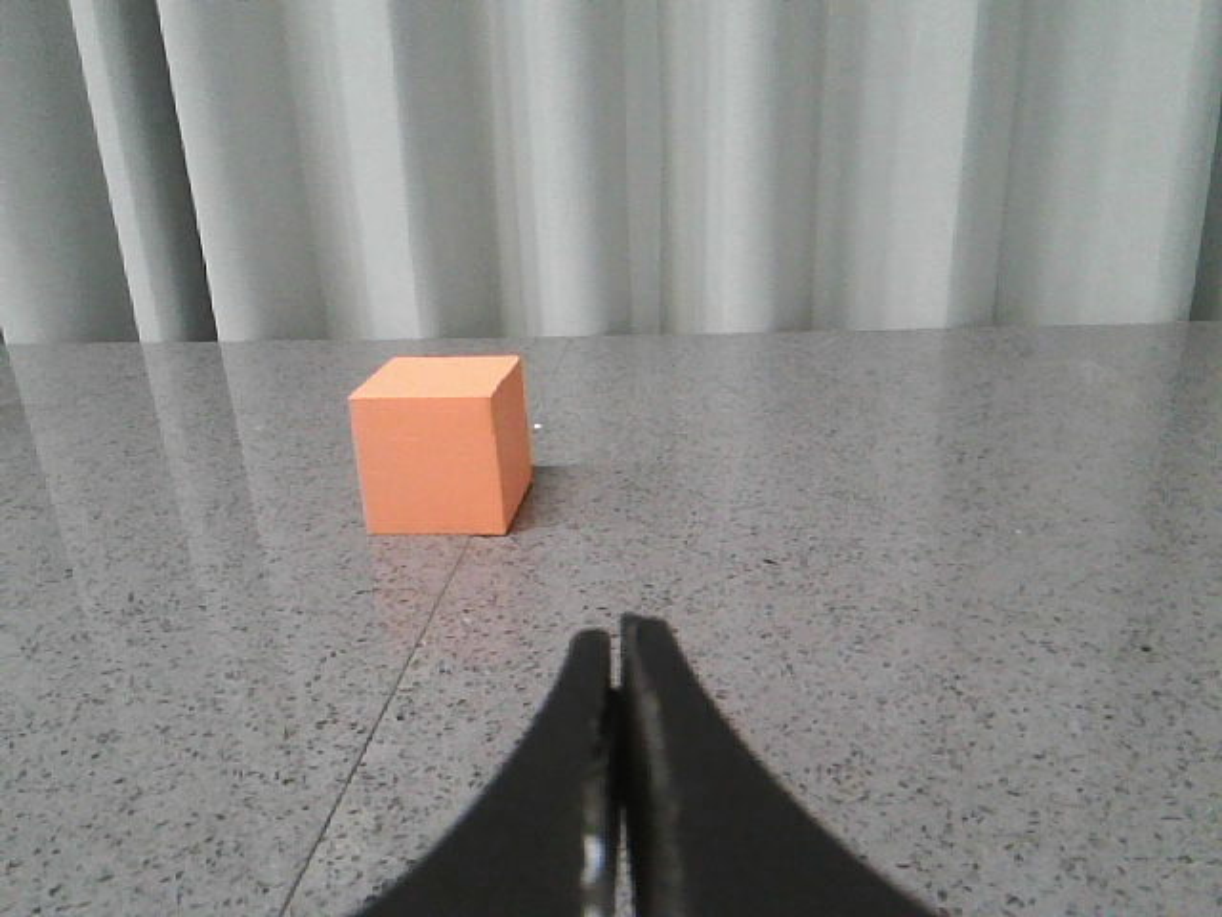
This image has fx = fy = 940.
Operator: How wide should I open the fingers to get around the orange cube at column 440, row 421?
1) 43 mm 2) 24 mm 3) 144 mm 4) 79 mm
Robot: 4
